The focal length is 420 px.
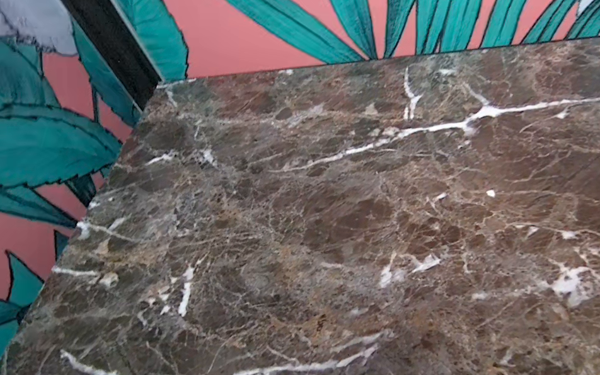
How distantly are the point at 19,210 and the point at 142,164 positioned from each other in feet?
0.35

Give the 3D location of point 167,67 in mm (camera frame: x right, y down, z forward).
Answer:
(-144, -124, 560)

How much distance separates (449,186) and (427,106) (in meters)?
0.09

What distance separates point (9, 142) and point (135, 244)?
0.496ft

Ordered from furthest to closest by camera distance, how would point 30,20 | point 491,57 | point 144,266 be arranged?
point 30,20, point 491,57, point 144,266

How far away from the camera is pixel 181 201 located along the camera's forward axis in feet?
1.30

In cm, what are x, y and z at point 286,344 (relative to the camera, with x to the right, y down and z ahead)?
(-0.8, 9.5, 27.1)

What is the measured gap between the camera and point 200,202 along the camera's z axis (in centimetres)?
38.7

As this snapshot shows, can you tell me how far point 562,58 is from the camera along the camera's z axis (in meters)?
0.36

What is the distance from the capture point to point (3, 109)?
439mm

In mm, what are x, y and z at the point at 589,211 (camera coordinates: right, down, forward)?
(195, 13, 255)

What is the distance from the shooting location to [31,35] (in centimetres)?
47.4

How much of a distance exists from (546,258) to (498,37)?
0.861ft

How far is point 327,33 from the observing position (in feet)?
1.57

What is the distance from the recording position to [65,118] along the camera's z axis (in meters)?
0.49

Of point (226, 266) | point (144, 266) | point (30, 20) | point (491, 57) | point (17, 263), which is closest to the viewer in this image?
point (226, 266)

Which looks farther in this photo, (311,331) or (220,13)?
(220,13)

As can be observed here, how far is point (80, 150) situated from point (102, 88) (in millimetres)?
76

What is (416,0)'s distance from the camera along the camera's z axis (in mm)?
427

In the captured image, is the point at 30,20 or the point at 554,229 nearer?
the point at 554,229

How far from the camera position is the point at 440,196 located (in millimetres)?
306

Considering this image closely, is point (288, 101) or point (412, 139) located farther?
point (288, 101)

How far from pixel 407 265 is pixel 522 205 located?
0.303 ft
